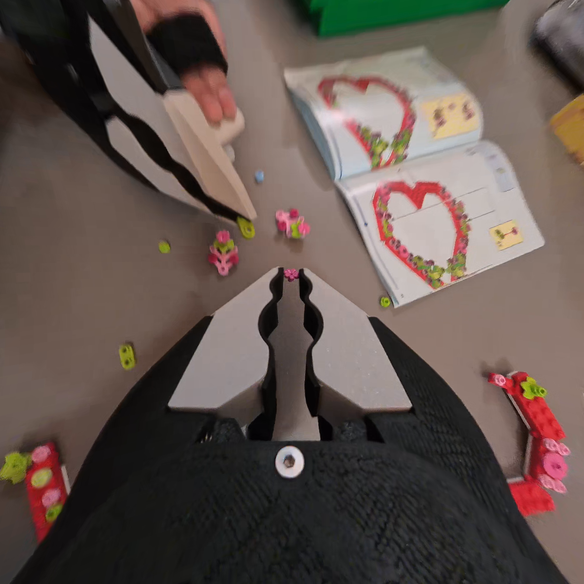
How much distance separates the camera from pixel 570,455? ~0.188 meters
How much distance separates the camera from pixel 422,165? ~0.232 meters
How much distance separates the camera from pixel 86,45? ~0.116 meters
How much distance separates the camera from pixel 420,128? ~0.230 meters
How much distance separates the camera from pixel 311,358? ~0.078 meters
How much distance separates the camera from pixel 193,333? ~0.089 meters
